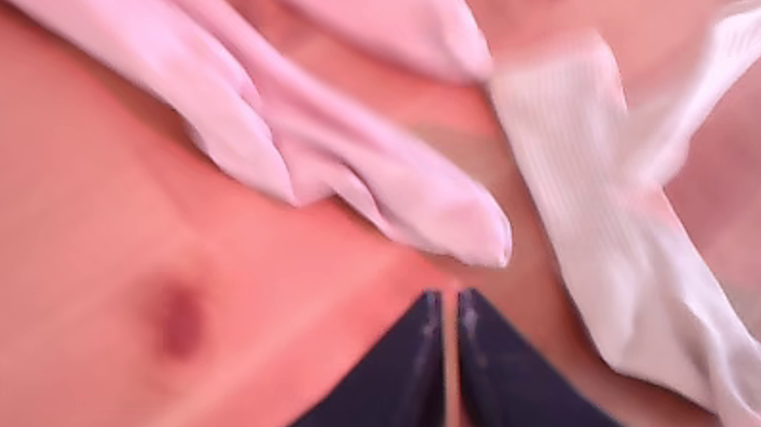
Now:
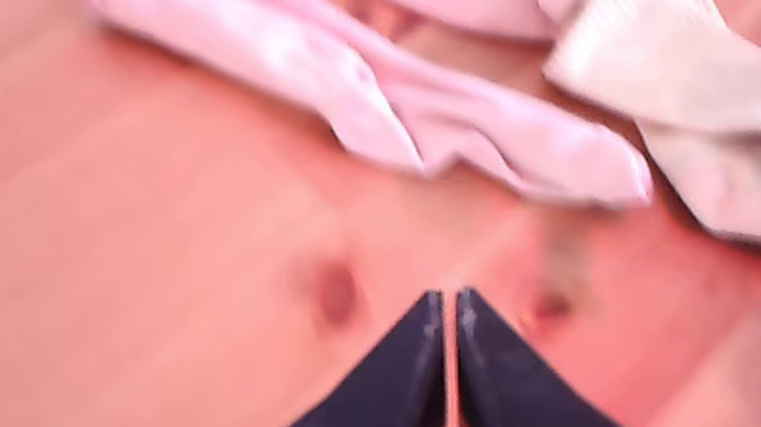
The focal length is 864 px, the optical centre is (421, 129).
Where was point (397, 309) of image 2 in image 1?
[244, 343]
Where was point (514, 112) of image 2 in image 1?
[393, 154]
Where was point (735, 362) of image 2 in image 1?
out of view
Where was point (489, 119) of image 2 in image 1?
[367, 159]
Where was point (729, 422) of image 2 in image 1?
out of view
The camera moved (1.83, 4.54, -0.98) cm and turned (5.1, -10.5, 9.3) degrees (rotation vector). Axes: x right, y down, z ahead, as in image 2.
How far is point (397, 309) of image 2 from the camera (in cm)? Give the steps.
In image 1: (244, 343)
Lens distortion: small
With the camera's turn undone = (244, 343) rotated by (-5.1, 10.5, -9.3) degrees = (445, 436)
Shift in y = 436 - 309 = 127 px
Pixels from centre = 436 - 129 = 307 px
Depth = (focal length * move down - pixels from centre * move ahead) / shift = (864 * 4.54 - 307 * (-0.98)) / 127 = (3922.56 - (-300.86)) / 127 = 4223.42 / 127 = 33.3 cm
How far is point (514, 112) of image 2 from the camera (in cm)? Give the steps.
In image 1: (393, 154)
Lens distortion: small
With the camera's turn undone = (393, 154) rotated by (-5.1, 10.5, -9.3) degrees = (563, 223)
Shift in y = 223 - 112 = 111 px
Pixels from centre = 223 - 129 = 94 px
Depth = (focal length * move down - pixels from centre * move ahead) / shift = (864 * 4.54 - 94 * (-0.98)) / 111 = (3922.56 - (-92.12)) / 111 = 4014.68 / 111 = 36.2 cm
